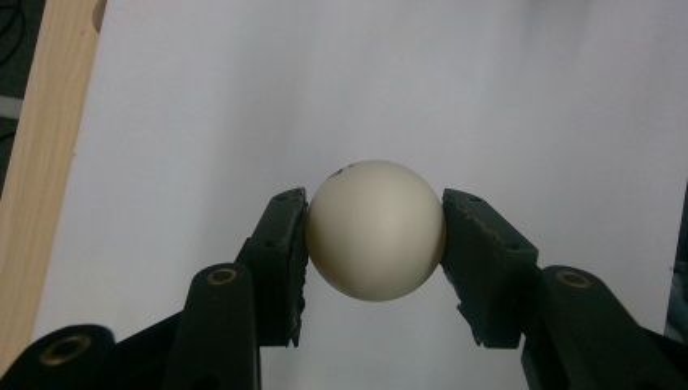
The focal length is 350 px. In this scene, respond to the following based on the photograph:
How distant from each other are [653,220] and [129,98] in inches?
17.53

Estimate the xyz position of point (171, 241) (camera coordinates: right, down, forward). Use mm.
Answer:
(-154, 41, 312)

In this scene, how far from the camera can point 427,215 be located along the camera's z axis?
8.4cm

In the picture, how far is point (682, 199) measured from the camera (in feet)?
0.821

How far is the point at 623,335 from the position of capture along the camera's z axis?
4.7 cm

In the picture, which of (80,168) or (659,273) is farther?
(80,168)

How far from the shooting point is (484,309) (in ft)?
0.222

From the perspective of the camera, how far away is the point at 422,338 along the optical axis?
27.2 centimetres

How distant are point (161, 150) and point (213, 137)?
0.170 ft

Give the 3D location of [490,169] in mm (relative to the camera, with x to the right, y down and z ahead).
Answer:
(113, -20, 272)

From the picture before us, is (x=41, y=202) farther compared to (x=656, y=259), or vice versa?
(x=41, y=202)

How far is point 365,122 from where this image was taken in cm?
29.0

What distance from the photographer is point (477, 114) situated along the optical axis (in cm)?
27.6

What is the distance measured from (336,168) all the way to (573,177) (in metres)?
0.181

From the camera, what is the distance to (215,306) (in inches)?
2.19

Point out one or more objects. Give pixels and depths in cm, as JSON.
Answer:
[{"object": "white ball", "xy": [375, 229], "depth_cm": 7.9}]

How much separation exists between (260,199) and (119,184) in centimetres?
13.9

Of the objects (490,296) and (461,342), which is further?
(461,342)
